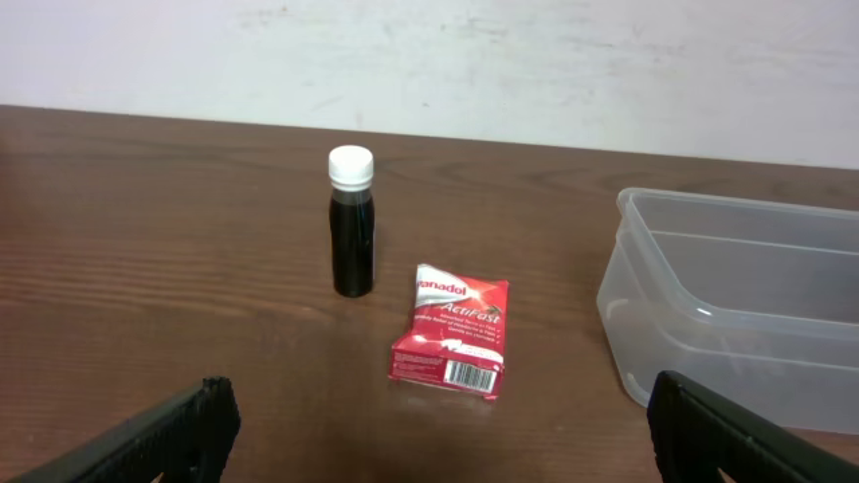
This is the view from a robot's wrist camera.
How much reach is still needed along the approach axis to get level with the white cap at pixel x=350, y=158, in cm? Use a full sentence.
Along where the gripper points, the separation between its tips and the white cap at pixel x=350, y=158 is 21.4 cm.

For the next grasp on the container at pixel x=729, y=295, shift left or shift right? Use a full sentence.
With the gripper as reference, the container at pixel x=729, y=295 sits to the right.

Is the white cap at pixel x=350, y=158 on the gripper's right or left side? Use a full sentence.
Aligning the TCP with the white cap at pixel x=350, y=158 requires a shift to the left.

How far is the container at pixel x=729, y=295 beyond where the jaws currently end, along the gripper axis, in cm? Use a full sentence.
Counting only the direction the gripper points, the container at pixel x=729, y=295 is ahead of the jaw tips by 24.4 cm.

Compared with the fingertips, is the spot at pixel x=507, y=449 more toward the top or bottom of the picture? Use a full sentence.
The spot at pixel x=507, y=449 is closer to the bottom edge than the fingertips.

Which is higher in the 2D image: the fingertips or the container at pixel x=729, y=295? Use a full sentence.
The container at pixel x=729, y=295 is higher in the 2D image.

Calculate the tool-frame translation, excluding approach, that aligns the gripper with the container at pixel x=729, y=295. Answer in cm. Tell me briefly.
Shift 25.7 cm right and 13.3 cm down.

